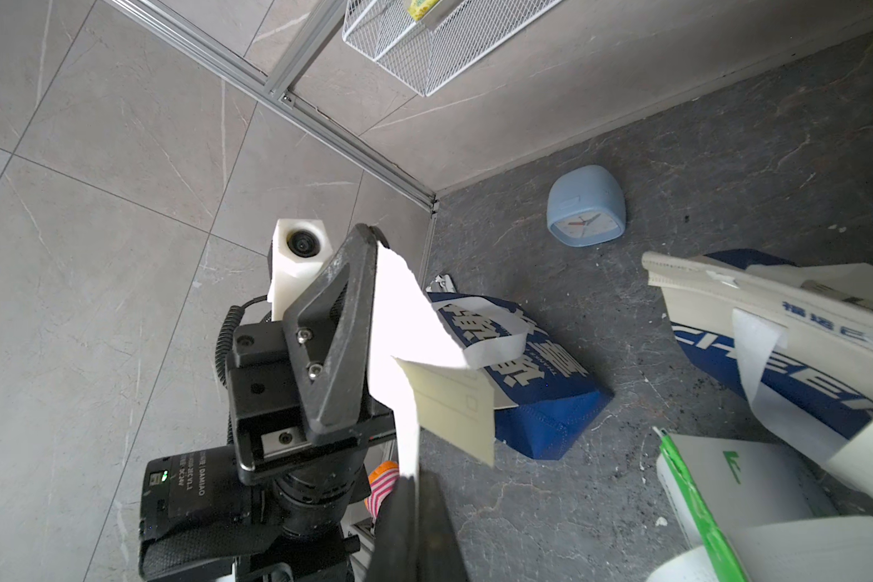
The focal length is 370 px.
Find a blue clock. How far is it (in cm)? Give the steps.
Location: (584, 206)
Edge pixels: (575, 169), (594, 244)
Size in the image = √((594 − 575)² + (244 − 169)²) = 77 px
Physical size ≈ 10.4 cm
Depth = focal length × physical size / size in the image = 370 × 10.4 / 77 = 50.0 cm
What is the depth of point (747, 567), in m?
0.17
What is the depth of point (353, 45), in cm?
43.5
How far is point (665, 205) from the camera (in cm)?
50.5
